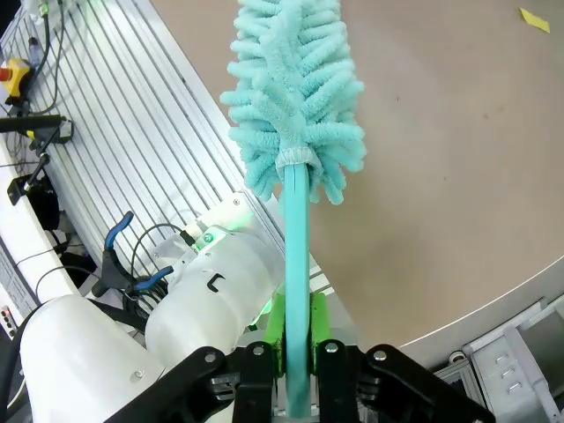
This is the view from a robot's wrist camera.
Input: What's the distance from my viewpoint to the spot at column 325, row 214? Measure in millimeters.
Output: ~368 mm.
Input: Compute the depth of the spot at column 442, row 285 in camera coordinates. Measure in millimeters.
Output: ~360 mm.
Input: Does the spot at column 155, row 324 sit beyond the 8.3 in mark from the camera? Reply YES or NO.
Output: YES.
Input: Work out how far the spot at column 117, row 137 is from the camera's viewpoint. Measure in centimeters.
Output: ~55.6 cm.
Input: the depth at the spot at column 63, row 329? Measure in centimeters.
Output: ~22.5 cm.
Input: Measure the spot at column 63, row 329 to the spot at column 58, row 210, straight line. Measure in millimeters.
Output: ~551 mm.
